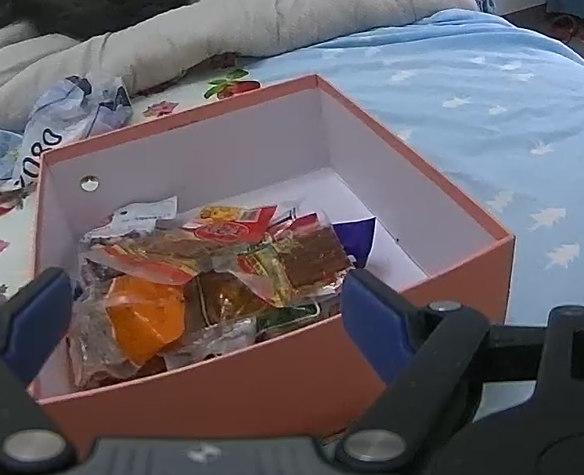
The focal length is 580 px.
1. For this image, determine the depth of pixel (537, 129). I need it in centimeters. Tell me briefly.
Pixel (537, 129) sits 65.9 cm from the camera.
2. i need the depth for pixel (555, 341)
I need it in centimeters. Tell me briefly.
Pixel (555, 341) has a depth from the camera of 8.3 cm.
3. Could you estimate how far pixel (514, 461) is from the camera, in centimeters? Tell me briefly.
From the lens, pixel (514, 461) is about 5.8 cm away.
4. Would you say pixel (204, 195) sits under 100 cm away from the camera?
Yes.
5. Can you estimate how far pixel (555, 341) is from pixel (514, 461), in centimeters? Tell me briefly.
The vector from pixel (514, 461) to pixel (555, 341) has a length of 3.0 cm.
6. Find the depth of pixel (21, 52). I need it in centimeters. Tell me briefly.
Looking through the camera, pixel (21, 52) is about 88.4 cm away.
